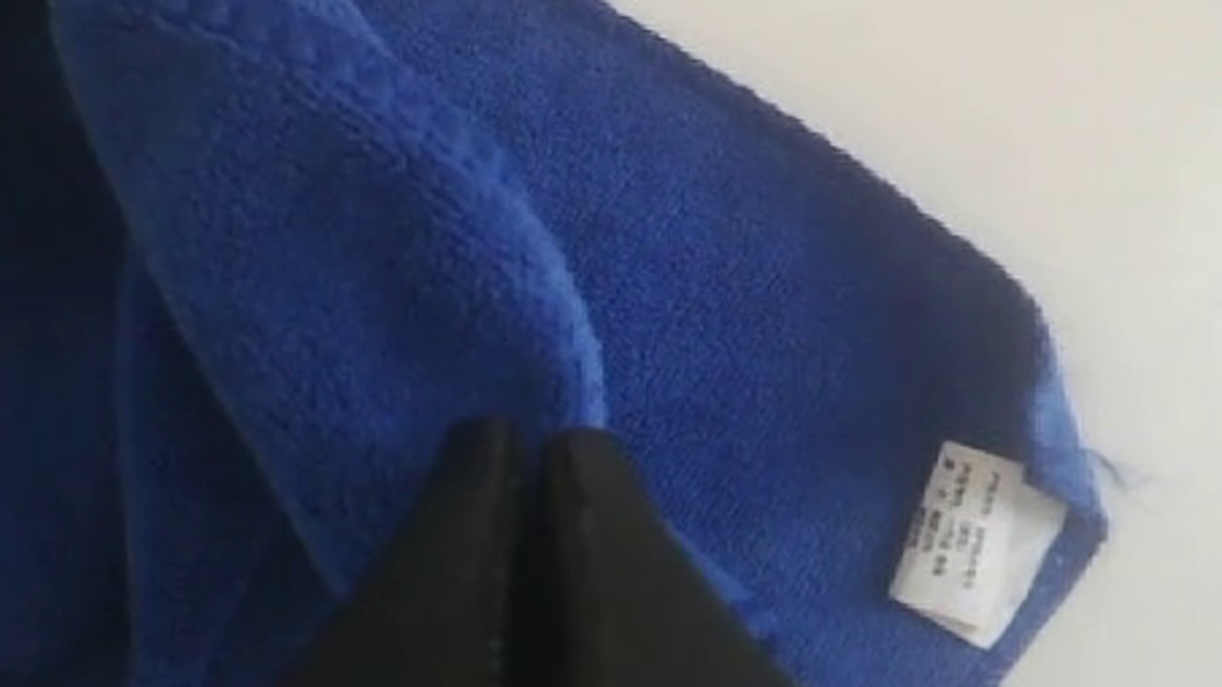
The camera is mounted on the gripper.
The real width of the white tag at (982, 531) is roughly 2 centimetres.
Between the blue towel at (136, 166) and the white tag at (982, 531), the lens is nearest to the blue towel.
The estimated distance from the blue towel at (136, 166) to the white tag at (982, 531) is 13 centimetres.
